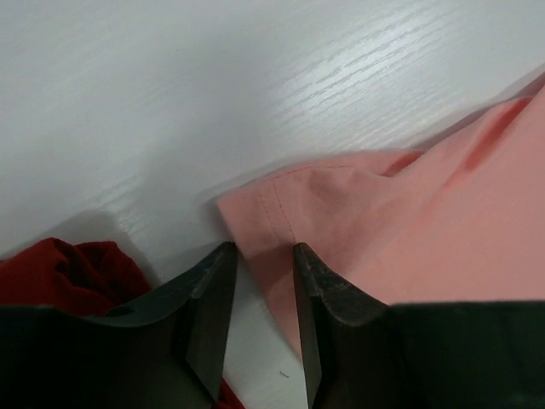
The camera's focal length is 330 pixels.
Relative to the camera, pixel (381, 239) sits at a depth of 15.3 cm.
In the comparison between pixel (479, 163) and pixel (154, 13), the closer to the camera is pixel (154, 13).
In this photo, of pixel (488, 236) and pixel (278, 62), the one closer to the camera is pixel (278, 62).
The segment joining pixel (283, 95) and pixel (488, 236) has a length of 13.3 cm.
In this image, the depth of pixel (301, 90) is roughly 14.4 cm.
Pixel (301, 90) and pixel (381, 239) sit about 7.6 cm from each other.
